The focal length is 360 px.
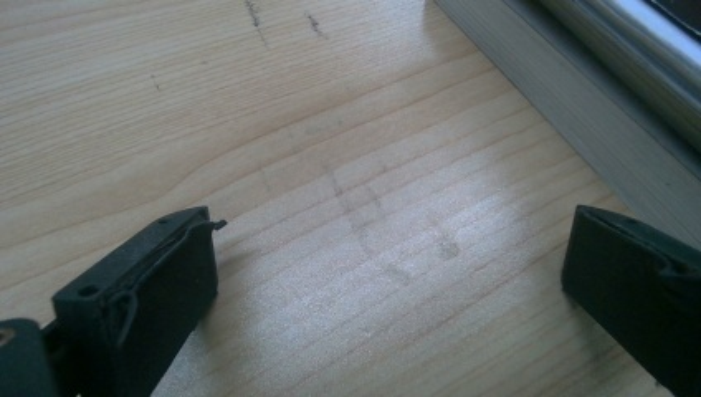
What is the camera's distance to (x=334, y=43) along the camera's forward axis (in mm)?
138

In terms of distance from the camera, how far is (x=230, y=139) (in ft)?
0.39

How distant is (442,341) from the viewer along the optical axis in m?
0.09

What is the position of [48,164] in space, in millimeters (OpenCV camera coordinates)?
(-98, -11, 115)

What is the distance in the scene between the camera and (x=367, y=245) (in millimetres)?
102

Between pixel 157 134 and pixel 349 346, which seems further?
pixel 157 134

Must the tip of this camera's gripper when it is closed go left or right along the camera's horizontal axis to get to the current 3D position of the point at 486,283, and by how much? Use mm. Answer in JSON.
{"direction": "right", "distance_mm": 27}

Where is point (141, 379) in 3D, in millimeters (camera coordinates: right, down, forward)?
(-36, 31, 61)

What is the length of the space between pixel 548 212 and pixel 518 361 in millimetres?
44

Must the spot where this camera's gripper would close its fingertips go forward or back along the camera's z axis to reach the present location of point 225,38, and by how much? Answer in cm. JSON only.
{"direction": "forward", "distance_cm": 2.6}

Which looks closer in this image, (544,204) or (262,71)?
(544,204)

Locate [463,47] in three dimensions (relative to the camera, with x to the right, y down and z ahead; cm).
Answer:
(4.3, -5.8, 13.7)

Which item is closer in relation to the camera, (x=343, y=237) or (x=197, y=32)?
(x=343, y=237)

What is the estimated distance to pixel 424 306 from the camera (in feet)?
0.31

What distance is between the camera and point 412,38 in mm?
139

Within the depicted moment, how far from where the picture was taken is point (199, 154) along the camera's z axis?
116 mm

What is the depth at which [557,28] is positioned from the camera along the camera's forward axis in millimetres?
109

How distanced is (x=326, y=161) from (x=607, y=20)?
0.293 feet

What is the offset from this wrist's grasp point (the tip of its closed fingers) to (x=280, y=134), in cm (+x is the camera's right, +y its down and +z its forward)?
(-3.3, -2.9, 0.6)

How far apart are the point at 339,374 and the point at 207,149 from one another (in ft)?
0.26

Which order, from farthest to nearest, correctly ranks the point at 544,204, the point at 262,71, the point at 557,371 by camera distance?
1. the point at 262,71
2. the point at 544,204
3. the point at 557,371

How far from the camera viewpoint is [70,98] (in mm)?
127

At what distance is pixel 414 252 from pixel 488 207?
2.7 cm

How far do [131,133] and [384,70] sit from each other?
9.1cm

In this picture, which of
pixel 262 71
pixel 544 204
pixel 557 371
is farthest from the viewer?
pixel 262 71

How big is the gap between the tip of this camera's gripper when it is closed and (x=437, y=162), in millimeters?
26

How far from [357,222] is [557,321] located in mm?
59
